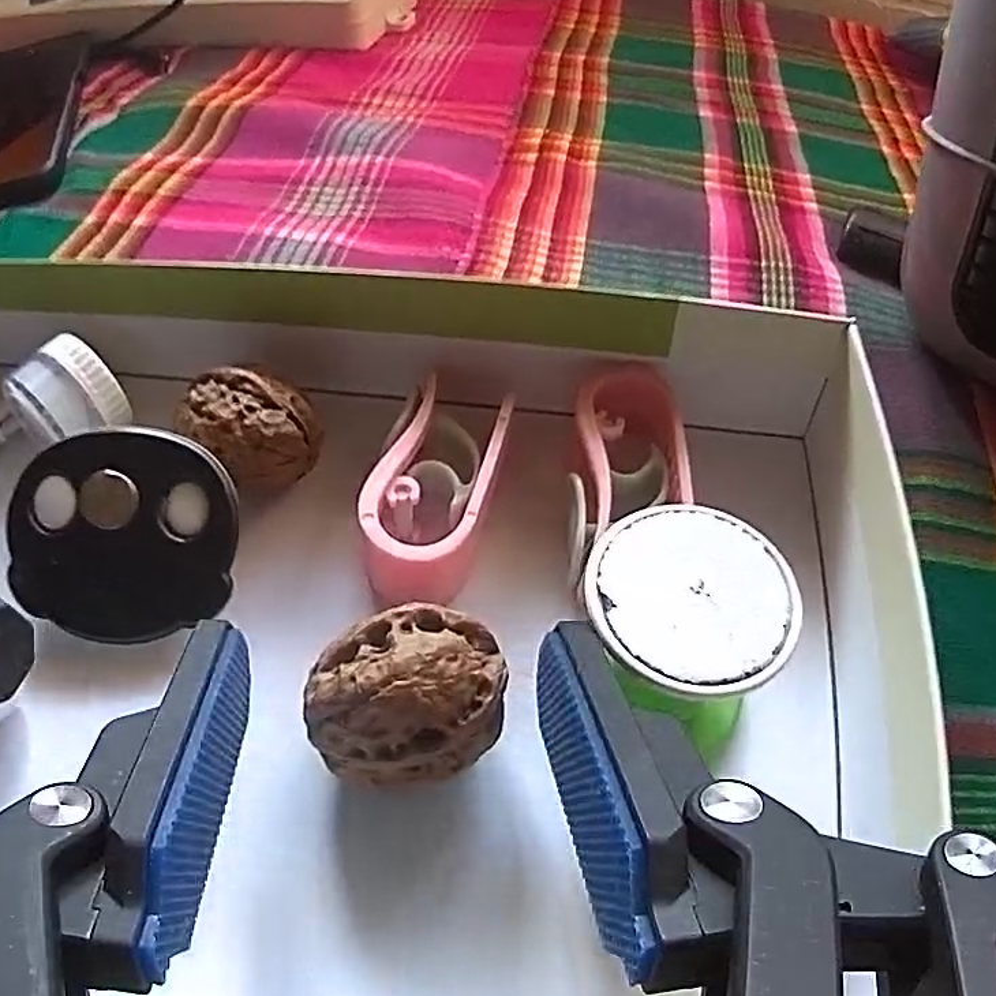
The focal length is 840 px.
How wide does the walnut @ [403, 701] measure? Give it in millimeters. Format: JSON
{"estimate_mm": 30}

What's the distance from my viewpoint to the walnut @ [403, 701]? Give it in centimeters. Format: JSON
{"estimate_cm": 12}

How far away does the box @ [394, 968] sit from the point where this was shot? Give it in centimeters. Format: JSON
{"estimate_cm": 11}

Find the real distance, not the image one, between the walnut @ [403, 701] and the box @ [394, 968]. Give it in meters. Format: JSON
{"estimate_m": 0.04}

